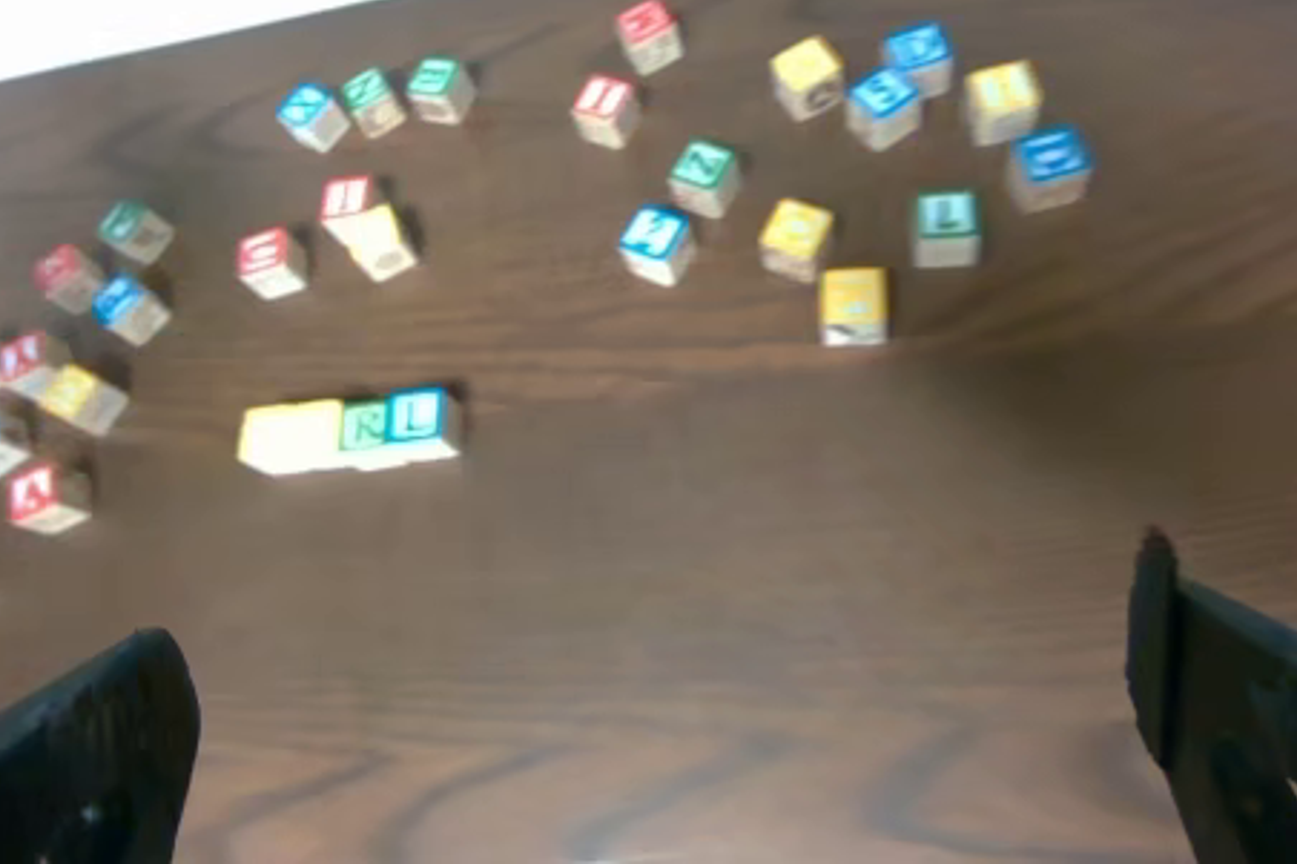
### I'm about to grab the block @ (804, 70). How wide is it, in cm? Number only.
4.2

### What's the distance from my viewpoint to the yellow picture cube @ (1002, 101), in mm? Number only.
511

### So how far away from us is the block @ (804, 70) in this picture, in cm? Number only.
54.8

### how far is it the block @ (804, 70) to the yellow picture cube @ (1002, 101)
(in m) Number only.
0.112

